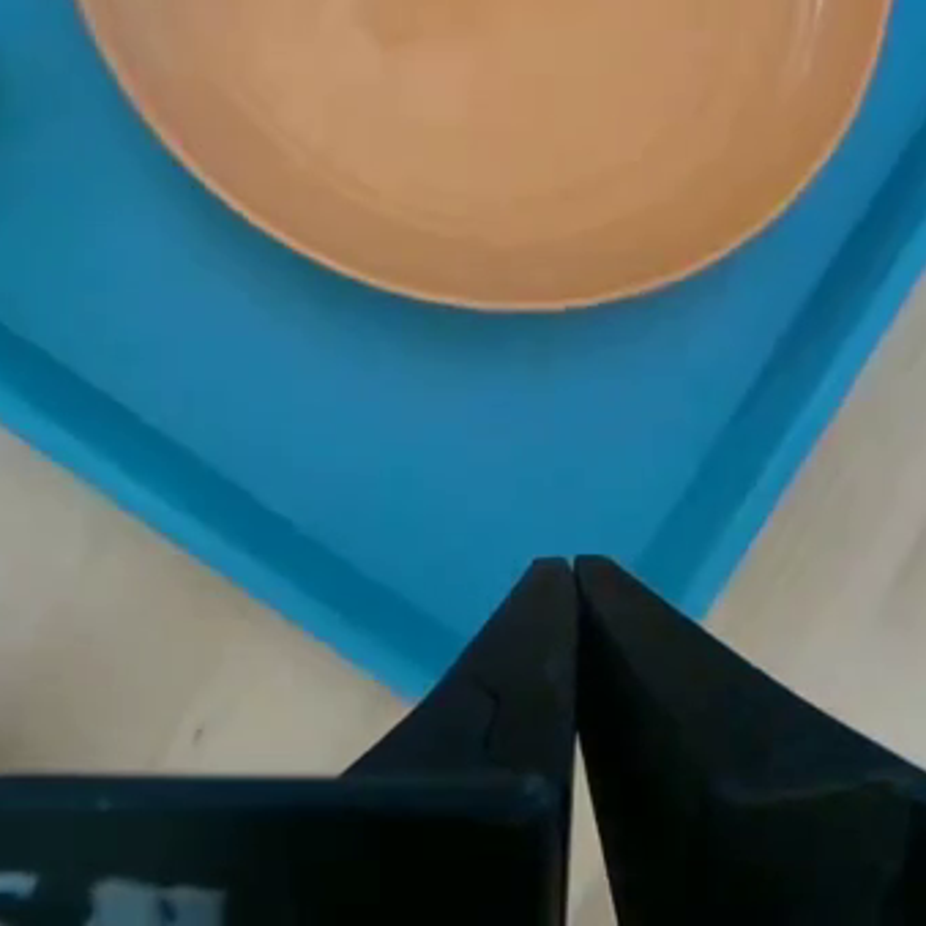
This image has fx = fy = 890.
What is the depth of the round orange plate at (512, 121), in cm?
26.6
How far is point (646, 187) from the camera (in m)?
0.286
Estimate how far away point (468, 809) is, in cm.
3.5
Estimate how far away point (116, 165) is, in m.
0.263
